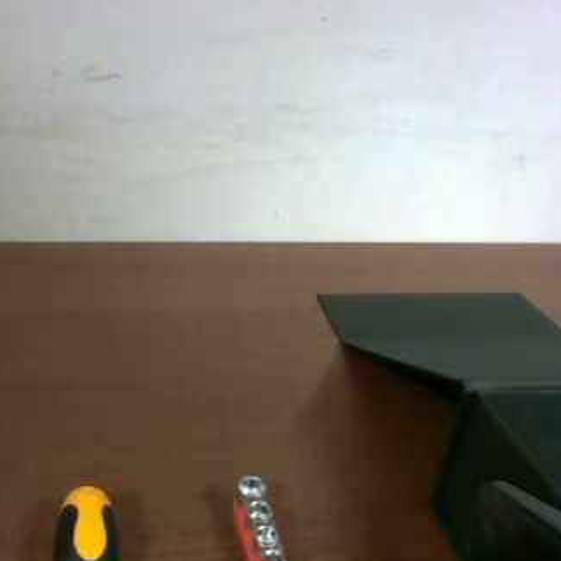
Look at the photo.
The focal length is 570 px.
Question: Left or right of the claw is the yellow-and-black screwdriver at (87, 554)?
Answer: left

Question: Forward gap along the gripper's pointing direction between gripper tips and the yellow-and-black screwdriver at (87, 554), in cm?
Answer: 11.0

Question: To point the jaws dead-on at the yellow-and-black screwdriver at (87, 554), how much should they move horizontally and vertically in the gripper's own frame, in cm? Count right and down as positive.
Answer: (-5.4, 13.7)

